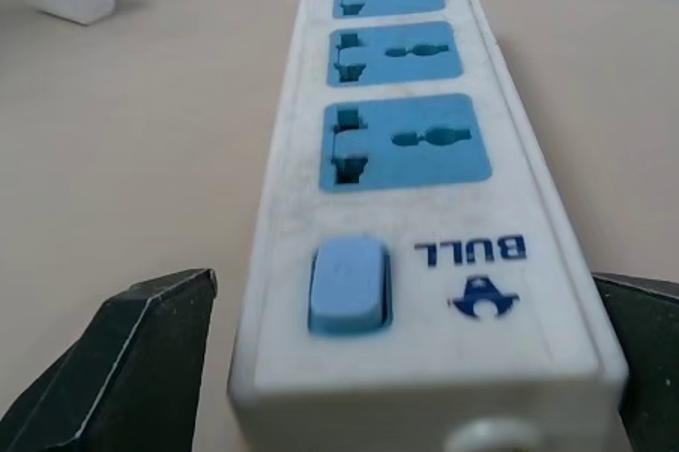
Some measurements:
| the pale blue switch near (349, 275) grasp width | 11 millimeters |
